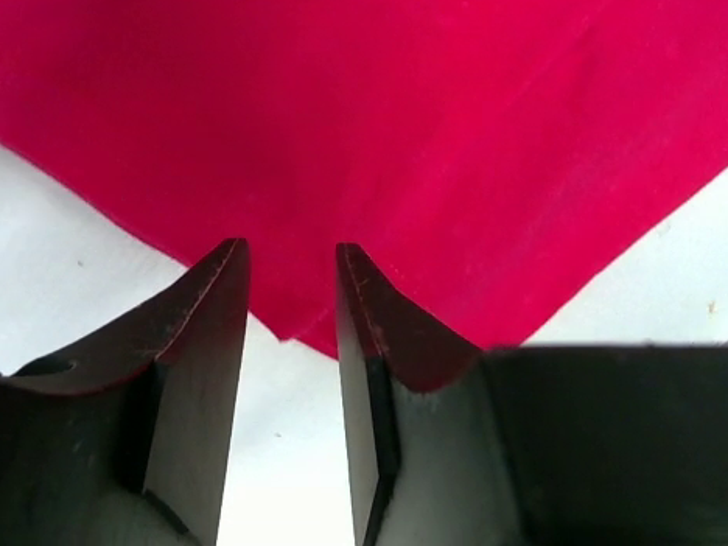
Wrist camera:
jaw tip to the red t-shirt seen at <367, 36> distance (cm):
6.2
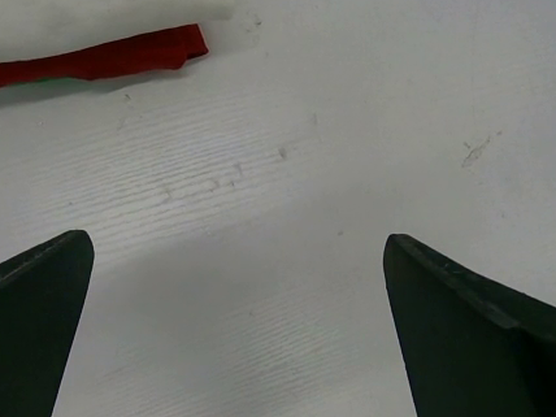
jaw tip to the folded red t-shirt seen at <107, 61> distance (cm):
17.3
